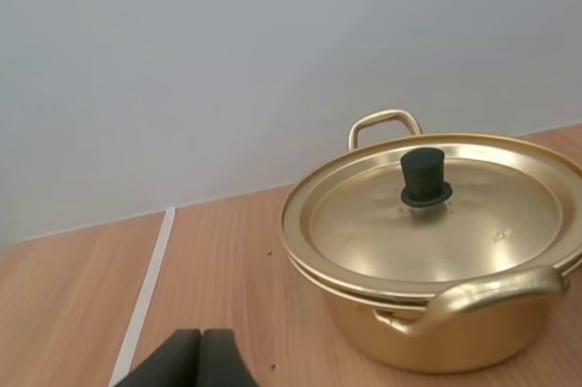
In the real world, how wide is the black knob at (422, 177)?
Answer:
approximately 2.0 centimetres
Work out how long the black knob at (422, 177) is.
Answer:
approximately 3.2 centimetres
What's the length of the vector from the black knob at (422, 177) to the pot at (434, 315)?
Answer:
approximately 8.7 centimetres
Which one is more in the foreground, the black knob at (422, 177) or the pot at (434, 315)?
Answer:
the pot
